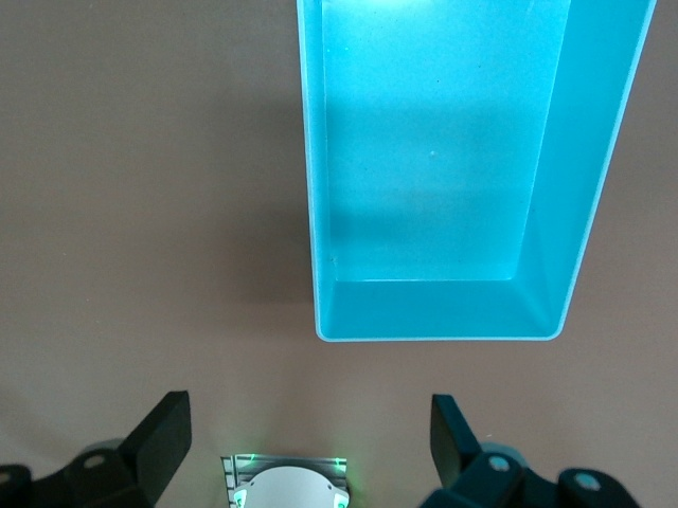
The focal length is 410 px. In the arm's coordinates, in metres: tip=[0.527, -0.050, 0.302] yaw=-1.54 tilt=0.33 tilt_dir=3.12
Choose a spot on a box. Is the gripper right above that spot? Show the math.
Box: pixel (434, 316)
Spot straight below the gripper: (333, 188)
Error right in the image: about 0.107 m
Error up in the image: about -0.120 m
Image right, in the arm's axes = (cos(yaw), sin(yaw)) = (cos(-1.54), sin(-1.54)) = (0.031, -1.000)
Image up, in the arm's axes = (-sin(yaw), cos(yaw)) = (1.000, 0.031)
Move = error right * image right + error up * image up = 0.107 * (0.031, -1.000) + (-0.120) * (1.000, 0.031) = (-0.117, -0.111) m
Target = tip + move = (0.527, -0.050) + (-0.117, -0.111) = (0.410, -0.161) m
Length of the move = sqrt((-0.117)^2 + (-0.111)^2) = 0.161 m
Lined up (within 0.02 m)? 0.161 >= 0.02, so no
